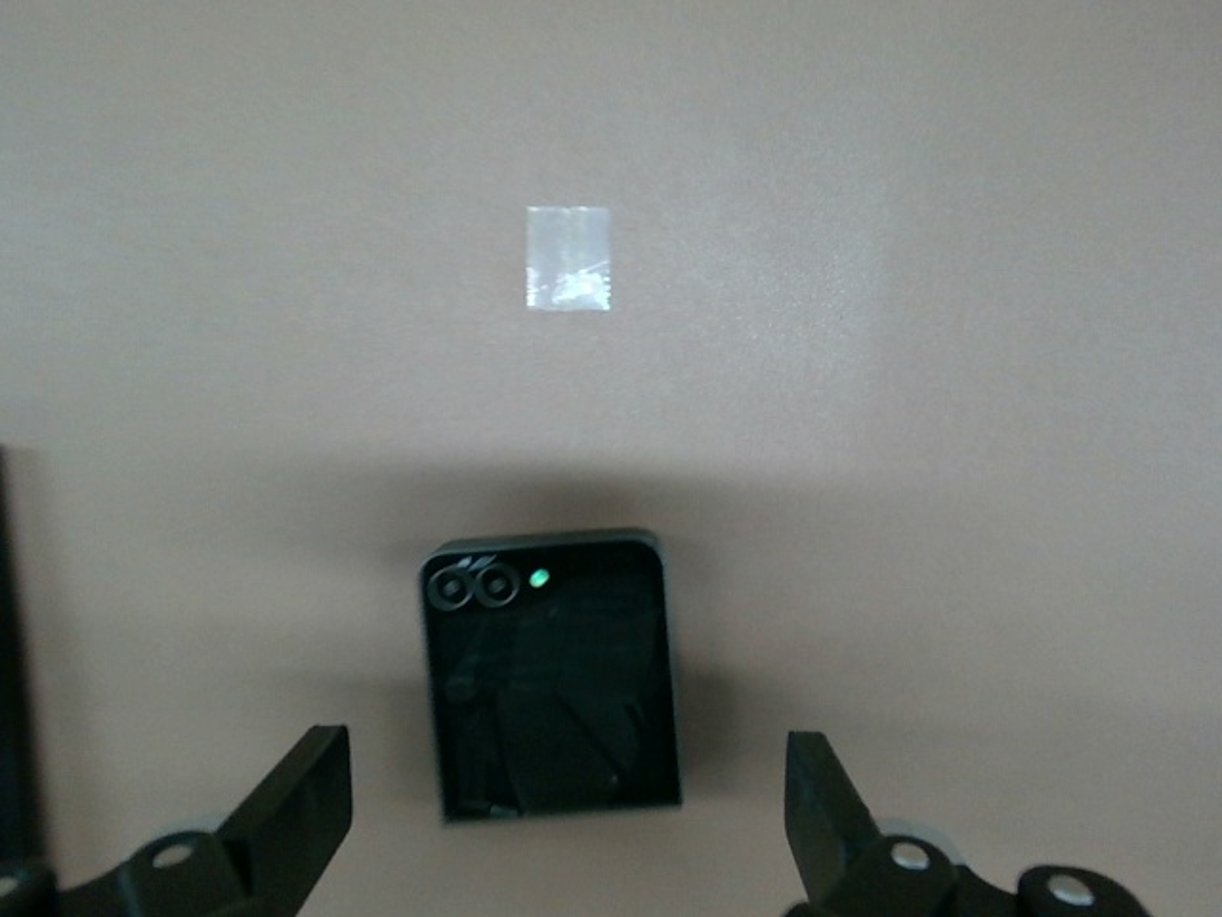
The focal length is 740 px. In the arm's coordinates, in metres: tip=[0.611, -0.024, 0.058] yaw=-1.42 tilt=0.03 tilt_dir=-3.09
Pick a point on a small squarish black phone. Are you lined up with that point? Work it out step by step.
Small squarish black phone: pixel (550, 673)
Going straight down, the gripper lands at: (581, 669)
Offset right in the image: about -0.008 m
Offset up in the image: about -0.001 m
Image right, in the arm's axes = (cos(yaw), sin(yaw)) = (cos(-1.42), sin(-1.42)) = (0.150, -0.989)
Image up, in the arm's axes = (-sin(yaw), cos(yaw)) = (0.989, 0.150)
Move = offset right * image right + offset up * image up = -0.008 * (0.150, -0.989) + (-0.001) * (0.989, 0.150) = (-0.002, 0.008) m
Goal = tip + move = (0.611, -0.024) + (-0.002, 0.008) = (0.609, -0.016) m
Distance to move = sqrt((-0.002)^2 + 0.008^2) = 0.008 m
Lined up (within 0.02 m)? 0.008 < 0.02, so yes
